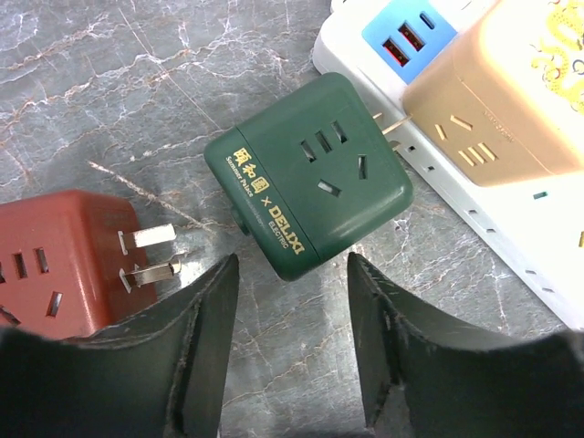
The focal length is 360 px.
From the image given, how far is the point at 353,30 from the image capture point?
150mm

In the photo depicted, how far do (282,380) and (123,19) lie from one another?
0.19 m

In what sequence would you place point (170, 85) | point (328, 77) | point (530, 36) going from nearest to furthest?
point (530, 36) → point (328, 77) → point (170, 85)

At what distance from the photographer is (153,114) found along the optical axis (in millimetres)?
169

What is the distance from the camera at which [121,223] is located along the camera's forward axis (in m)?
0.14

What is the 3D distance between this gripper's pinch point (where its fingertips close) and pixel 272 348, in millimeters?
51

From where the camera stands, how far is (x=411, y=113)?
14.7 cm

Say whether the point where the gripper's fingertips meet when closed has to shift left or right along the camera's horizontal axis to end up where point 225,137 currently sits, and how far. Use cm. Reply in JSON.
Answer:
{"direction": "left", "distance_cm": 2.2}

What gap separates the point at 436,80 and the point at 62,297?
0.14 metres

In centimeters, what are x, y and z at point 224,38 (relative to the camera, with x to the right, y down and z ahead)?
(-3.5, -8.9, 17.4)

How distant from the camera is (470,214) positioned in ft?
0.57

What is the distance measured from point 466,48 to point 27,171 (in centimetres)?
18.5

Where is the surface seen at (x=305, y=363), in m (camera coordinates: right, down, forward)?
(0.004, 0.070, 0.175)

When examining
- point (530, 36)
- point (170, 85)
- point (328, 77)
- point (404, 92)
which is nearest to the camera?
point (530, 36)

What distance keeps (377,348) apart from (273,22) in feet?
0.52

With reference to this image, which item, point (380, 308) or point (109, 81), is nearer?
point (380, 308)

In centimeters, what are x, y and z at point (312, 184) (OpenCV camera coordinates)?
(0.5, -1.2, 12.0)

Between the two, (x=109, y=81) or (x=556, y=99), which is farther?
(x=109, y=81)

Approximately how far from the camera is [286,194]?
0.12m

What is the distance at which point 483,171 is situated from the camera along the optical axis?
0.14 m

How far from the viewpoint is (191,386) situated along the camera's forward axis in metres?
0.09

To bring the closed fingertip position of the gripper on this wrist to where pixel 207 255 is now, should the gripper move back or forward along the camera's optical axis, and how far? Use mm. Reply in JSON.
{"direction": "forward", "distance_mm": 22}

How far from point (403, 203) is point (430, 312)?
4.6 cm

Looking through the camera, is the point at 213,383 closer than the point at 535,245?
Yes

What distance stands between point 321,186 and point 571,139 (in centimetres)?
7.2

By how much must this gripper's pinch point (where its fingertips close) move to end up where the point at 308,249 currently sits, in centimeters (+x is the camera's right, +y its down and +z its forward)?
(0.6, -0.9, -3.0)

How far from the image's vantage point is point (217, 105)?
0.567ft
